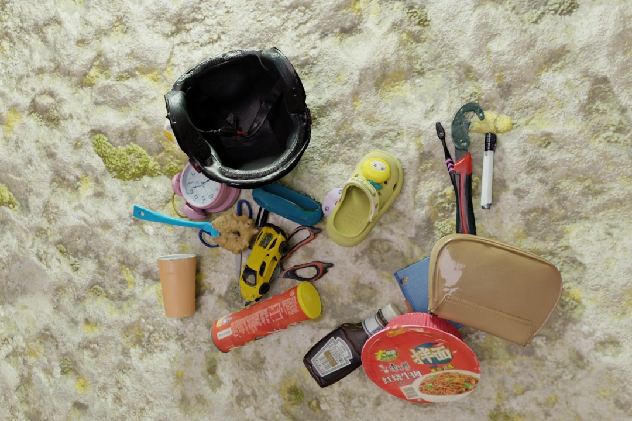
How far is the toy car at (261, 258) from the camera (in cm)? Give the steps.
Opposite edges: (280, 228), (244, 299)
Real size across the line of sight ≈ 15.2 cm
Size in pixels = √((280 − 244)² + (299 − 228)²) = 80 px
Focal length ≈ 540 px
Distance from the camera = focal length × real size ÷ size in pixels = 540 × 15.2 ÷ 80 = 102.6 cm
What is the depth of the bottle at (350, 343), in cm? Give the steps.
Opposite edges: (311, 374), (398, 309)
Real size across the line of sight ≈ 19.6 cm
Size in pixels = √((398 − 311)² + (374 − 309)²) = 109 px
Distance from the camera = focal length × real size ÷ size in pixels = 540 × 19.6 ÷ 109 = 97.1 cm
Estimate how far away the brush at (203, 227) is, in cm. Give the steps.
Opposite edges: (133, 215), (257, 229)
Real size across the line of sight ≈ 24.6 cm
Size in pixels = √((257 − 133)² + (229 − 215)²) = 125 px
Distance from the camera = focal length × real size ÷ size in pixels = 540 × 24.6 ÷ 125 = 106.3 cm
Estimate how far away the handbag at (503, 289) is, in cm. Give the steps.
Opposite edges: (428, 263), (555, 308)
Real size across the line of sight ≈ 21.4 cm
Size in pixels = √((555 − 428)² + (308 − 263)²) = 135 px
Distance from the camera = focal length × real size ÷ size in pixels = 540 × 21.4 ÷ 135 = 85.6 cm
